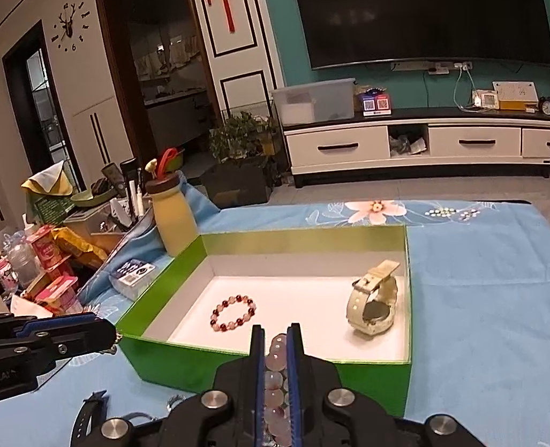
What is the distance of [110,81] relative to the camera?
237.1 centimetres

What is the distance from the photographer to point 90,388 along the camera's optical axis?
30.5 centimetres

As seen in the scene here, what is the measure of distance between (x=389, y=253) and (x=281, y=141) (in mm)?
1828

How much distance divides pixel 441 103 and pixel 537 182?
2.598 ft

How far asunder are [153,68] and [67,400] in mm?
4400

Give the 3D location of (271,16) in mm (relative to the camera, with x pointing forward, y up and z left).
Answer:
(1874, 1376, 24)

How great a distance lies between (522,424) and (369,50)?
2.062 metres

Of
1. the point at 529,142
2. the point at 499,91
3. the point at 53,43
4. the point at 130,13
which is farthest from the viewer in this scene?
the point at 130,13

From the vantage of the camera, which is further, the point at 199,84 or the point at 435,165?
the point at 199,84

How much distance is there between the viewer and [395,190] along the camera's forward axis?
1.747 metres

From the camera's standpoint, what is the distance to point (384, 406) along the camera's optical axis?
0.700 ft

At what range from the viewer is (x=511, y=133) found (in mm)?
1498

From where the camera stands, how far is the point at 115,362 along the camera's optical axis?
1.125 feet

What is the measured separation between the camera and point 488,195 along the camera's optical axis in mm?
1502

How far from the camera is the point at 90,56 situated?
2300 millimetres

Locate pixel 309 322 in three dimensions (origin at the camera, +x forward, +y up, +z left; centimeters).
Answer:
(35.1, -10.8, -3.8)

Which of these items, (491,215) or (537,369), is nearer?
(537,369)

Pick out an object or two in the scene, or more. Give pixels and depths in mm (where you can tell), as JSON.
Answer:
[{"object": "box", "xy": [405, 384], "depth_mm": 197}, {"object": "pale purple bead bracelet", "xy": [275, 387]}, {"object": "black strap", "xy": [85, 419], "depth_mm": 234}]
